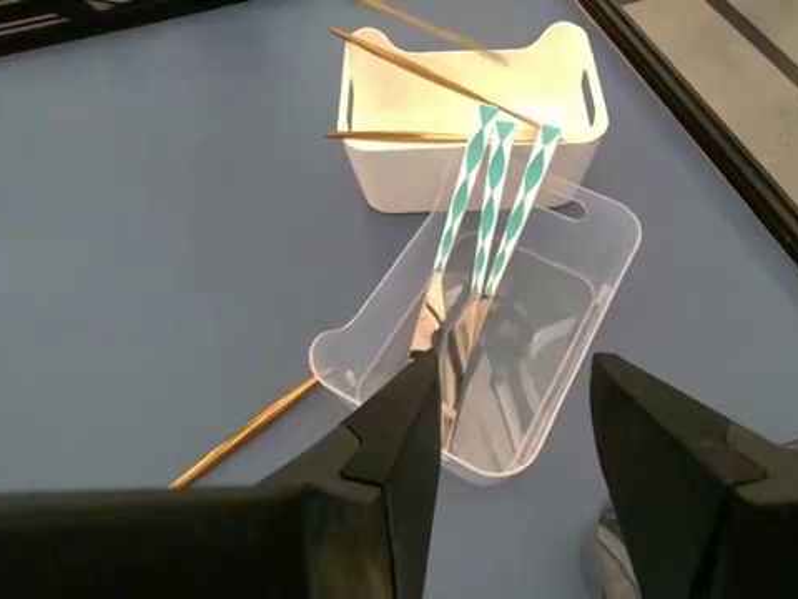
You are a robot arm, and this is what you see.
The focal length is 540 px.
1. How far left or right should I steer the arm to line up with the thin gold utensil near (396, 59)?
Left: 6.3 cm
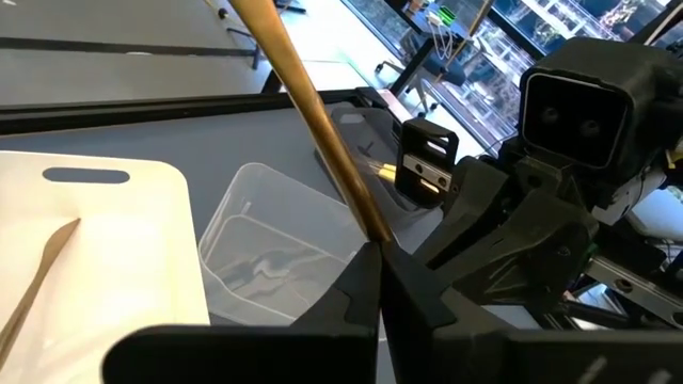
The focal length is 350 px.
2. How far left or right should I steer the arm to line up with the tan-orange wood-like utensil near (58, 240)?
Left: 25.4 cm
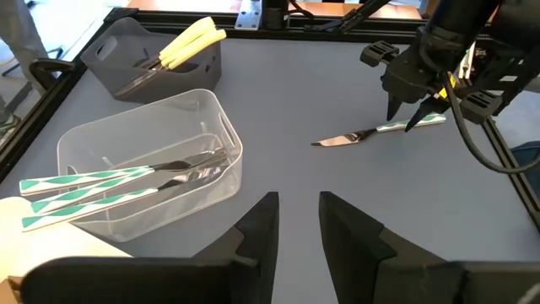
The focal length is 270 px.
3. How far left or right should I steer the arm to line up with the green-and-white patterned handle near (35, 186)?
Left: 23.9 cm
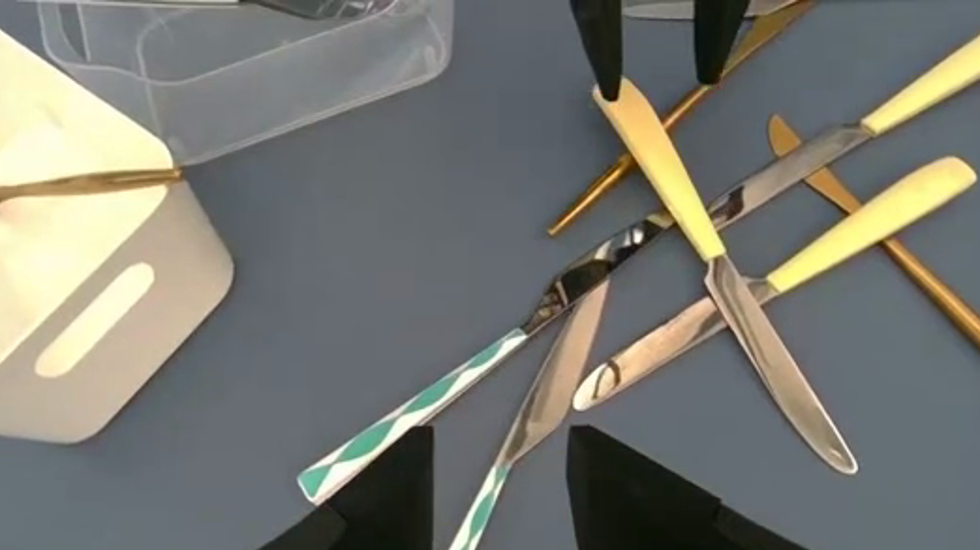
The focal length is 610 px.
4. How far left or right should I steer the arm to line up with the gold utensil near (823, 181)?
Right: 17.8 cm
